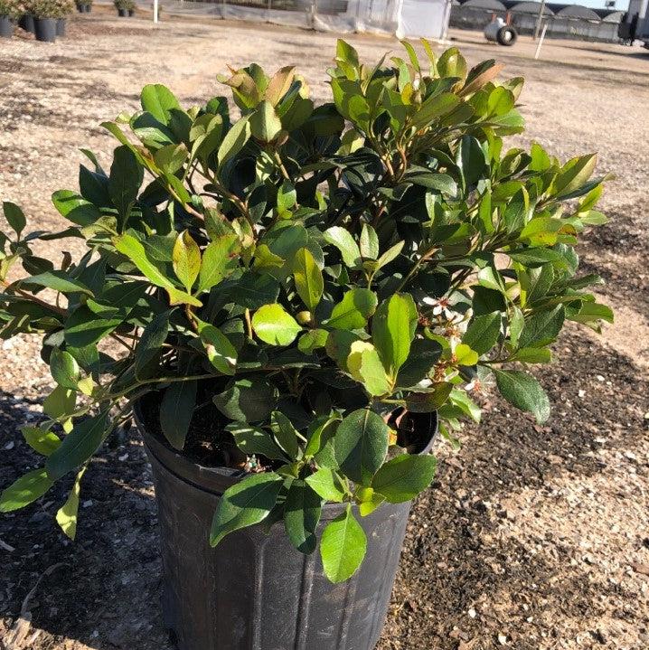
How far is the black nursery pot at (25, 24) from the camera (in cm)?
1139.1
